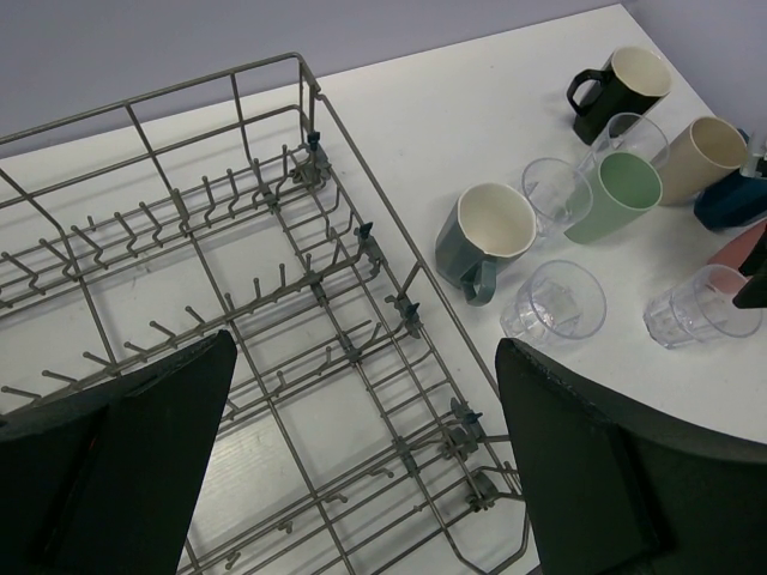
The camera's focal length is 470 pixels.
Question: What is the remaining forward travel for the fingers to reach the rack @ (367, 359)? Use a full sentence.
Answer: The axial distance from the jaws to the rack @ (367, 359) is 17.4 centimeters.

